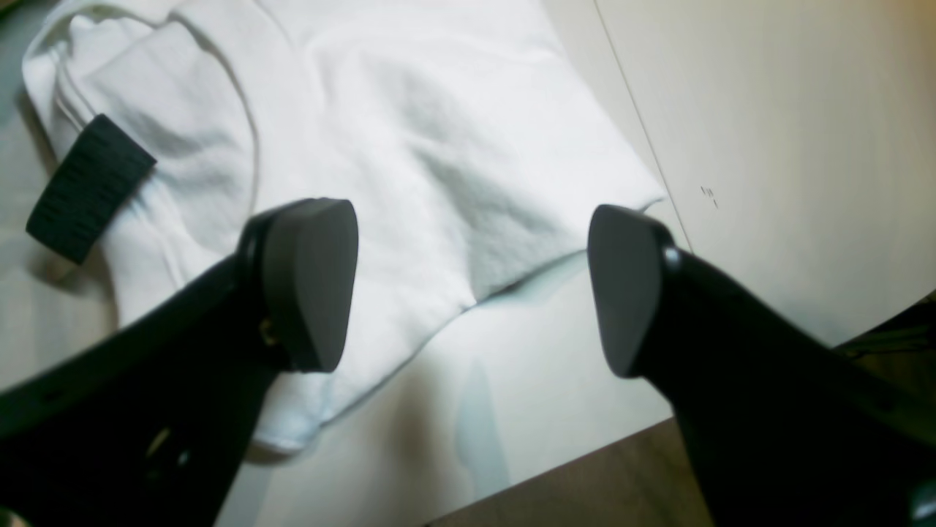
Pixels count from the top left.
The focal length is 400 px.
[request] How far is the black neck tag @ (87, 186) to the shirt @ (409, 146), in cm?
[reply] Approx. 11.7 cm
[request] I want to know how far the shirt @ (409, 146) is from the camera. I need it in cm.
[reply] Approx. 18.6 cm
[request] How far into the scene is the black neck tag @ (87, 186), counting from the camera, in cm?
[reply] Approx. 13.2 cm
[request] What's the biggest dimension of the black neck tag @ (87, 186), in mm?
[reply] Approx. 45 mm
